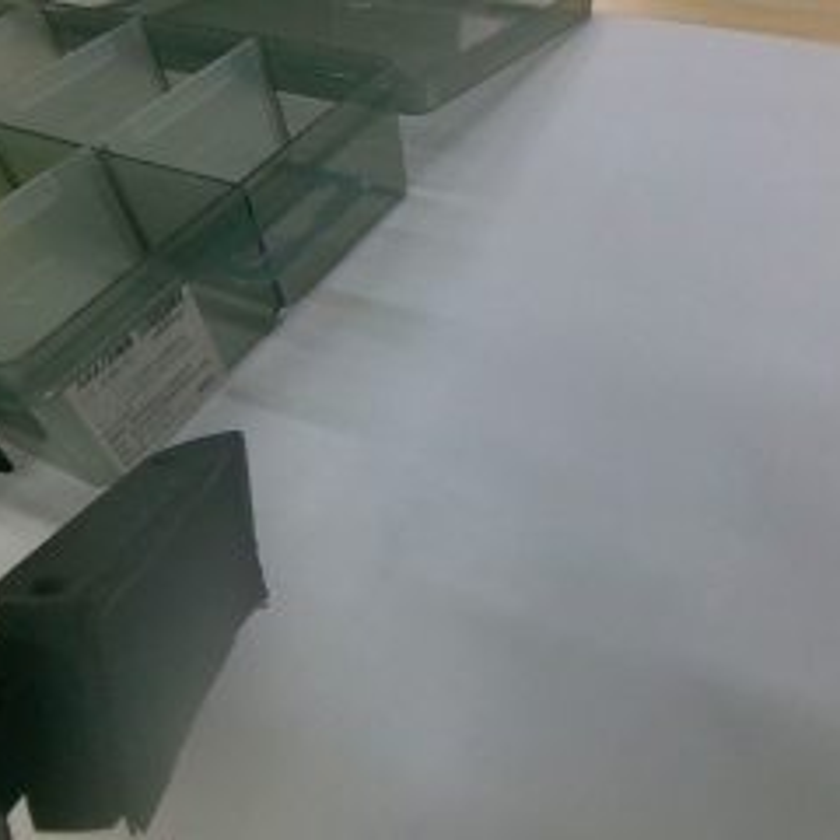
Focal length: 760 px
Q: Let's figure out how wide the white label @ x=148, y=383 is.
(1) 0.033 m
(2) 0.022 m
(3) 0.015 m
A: 1
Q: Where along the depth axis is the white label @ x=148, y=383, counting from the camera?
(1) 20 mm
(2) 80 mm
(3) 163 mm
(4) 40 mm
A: 3
